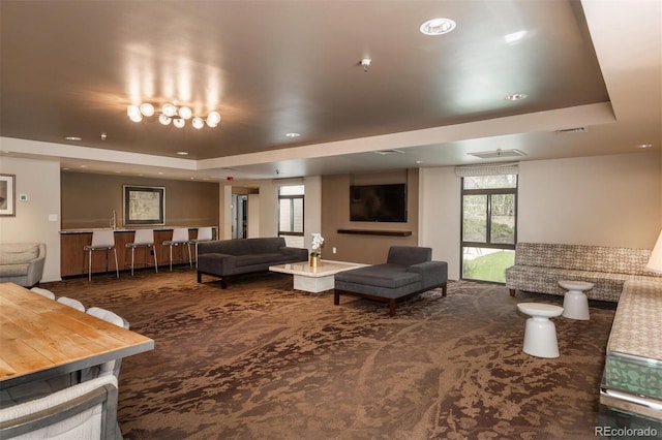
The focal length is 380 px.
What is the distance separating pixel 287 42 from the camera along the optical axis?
2.53 meters

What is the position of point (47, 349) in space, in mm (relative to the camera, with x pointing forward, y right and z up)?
(1643, -1218, -557)

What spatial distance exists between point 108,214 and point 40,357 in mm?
9224

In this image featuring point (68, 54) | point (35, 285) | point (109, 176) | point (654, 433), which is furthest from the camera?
point (109, 176)

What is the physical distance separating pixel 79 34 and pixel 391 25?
1.98 m

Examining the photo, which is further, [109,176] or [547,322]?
[109,176]

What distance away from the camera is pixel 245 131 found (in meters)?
5.32

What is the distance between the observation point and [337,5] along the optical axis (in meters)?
2.06

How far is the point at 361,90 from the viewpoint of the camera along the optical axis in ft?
11.5

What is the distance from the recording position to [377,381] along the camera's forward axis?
302cm

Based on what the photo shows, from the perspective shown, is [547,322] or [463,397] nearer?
[463,397]

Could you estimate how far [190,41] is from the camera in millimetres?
2541

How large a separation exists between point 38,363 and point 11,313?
950 millimetres

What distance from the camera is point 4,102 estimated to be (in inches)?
155

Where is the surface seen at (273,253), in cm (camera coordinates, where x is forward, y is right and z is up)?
(783, -117, -69)

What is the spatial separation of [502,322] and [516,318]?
0.30m

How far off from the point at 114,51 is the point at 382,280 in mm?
3724

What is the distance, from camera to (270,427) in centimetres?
236

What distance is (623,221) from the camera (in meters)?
5.80

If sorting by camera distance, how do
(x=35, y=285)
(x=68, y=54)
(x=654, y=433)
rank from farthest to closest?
(x=35, y=285) > (x=68, y=54) > (x=654, y=433)

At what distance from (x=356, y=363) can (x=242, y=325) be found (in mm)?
1631

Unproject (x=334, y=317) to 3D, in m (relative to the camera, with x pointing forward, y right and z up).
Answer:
(4.80, 0.05, -1.22)

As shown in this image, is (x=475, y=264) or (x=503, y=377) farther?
(x=475, y=264)
